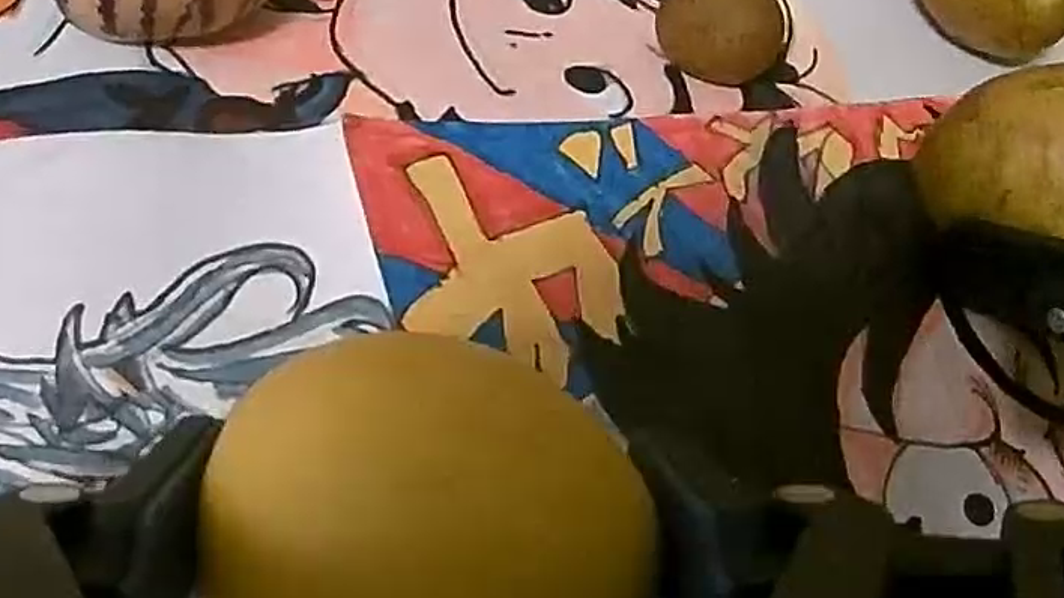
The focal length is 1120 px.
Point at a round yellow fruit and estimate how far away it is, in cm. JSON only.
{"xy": [427, 540], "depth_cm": 11.1}
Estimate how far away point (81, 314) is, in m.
0.182
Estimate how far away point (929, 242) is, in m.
0.229
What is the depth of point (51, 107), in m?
0.215
